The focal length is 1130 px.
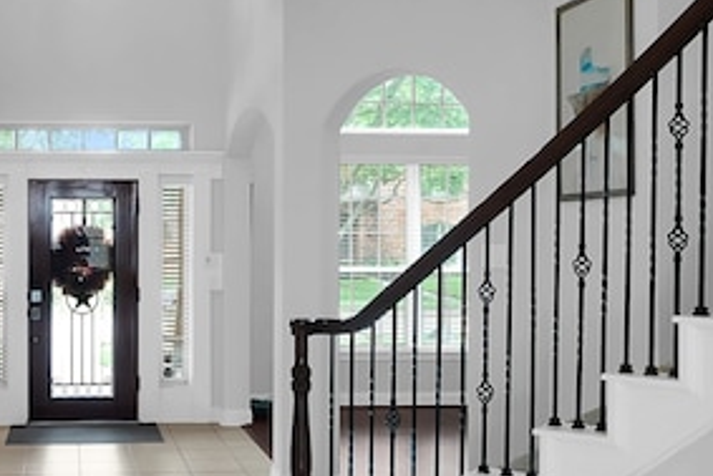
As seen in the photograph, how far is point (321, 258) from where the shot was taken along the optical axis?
659cm

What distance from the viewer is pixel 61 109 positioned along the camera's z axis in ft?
29.9

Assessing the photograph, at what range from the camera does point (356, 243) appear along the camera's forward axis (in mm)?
10199

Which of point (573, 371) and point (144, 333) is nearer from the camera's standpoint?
point (573, 371)

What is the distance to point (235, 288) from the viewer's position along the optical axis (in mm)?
9245

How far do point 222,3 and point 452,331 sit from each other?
3588 millimetres

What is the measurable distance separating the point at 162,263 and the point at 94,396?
1259 millimetres

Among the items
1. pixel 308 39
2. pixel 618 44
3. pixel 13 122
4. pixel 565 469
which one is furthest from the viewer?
pixel 13 122

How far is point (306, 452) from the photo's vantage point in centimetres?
409

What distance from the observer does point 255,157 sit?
10785 mm

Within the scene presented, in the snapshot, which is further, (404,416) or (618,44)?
(404,416)

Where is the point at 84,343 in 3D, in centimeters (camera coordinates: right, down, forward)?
(-227, 88, 921)

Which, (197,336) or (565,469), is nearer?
(565,469)

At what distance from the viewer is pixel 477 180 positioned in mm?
6221

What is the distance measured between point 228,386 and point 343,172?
2202 mm

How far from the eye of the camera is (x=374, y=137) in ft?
33.1

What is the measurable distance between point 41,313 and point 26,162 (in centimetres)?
125

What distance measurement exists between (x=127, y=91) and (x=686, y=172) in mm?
5687

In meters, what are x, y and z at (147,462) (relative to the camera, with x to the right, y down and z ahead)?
(-1.45, 1.56, 7.68)

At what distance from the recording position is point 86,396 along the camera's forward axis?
9.22 metres

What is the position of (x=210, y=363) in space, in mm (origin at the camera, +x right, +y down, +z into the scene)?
(-1230, 1058, 9354)

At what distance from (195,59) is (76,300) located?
7.34ft

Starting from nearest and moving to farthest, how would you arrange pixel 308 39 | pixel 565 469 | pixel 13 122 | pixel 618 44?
pixel 565 469 < pixel 618 44 < pixel 308 39 < pixel 13 122
